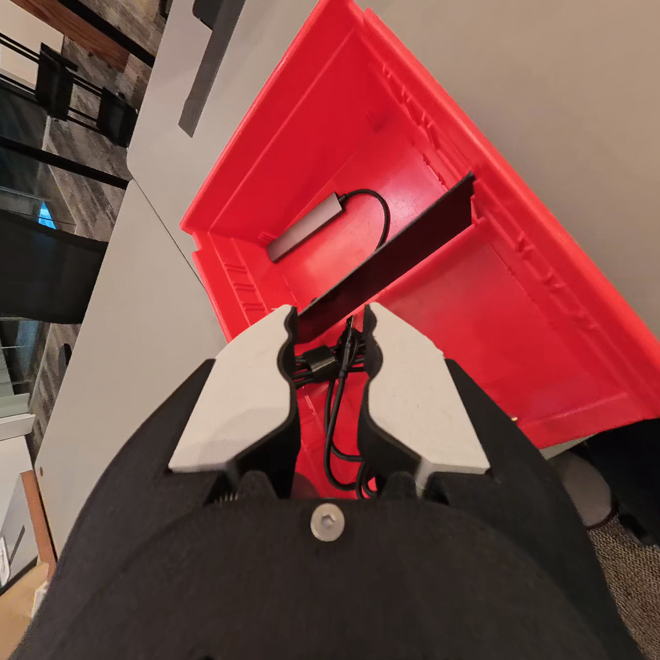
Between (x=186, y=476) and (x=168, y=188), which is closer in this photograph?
(x=186, y=476)

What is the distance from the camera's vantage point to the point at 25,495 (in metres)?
1.01

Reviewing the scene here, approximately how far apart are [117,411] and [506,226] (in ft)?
2.58

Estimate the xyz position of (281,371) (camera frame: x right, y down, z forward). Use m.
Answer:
(-0.016, 0.013, 0.089)

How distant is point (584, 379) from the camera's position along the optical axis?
18.7 cm

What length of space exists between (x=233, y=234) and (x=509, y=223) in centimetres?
25.4

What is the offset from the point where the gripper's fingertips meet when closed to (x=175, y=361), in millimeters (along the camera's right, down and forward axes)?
(-272, 66, 342)

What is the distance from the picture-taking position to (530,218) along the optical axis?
12.4 cm

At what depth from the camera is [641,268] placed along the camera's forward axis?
17.2 centimetres

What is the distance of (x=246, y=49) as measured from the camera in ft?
1.15

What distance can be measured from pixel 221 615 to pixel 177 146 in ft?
1.87

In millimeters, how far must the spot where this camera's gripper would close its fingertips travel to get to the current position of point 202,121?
434

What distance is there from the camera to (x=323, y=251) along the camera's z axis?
0.969ft

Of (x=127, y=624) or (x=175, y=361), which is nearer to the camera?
(x=127, y=624)

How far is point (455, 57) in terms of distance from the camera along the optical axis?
0.733 ft

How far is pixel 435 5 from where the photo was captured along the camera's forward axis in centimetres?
23.0

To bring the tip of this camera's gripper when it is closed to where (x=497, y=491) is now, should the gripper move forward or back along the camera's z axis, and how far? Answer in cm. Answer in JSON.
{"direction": "back", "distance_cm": 8.6}

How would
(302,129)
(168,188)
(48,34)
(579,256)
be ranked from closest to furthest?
1. (579,256)
2. (302,129)
3. (168,188)
4. (48,34)

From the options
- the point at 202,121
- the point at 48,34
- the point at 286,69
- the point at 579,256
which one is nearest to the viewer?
the point at 579,256

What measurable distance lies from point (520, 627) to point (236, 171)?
0.29m

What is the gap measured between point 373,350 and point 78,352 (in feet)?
3.11

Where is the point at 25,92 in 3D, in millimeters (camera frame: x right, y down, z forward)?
(-1670, -1304, 1520)

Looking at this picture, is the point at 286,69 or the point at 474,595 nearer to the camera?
the point at 474,595

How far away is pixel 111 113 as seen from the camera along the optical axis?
5.995 feet

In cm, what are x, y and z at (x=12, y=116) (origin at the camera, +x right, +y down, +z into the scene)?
(-373.9, -252.1, 326.2)

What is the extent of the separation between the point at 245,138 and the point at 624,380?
0.29 metres

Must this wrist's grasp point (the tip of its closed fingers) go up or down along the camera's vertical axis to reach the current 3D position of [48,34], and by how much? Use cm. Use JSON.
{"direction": "up", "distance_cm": 257.6}
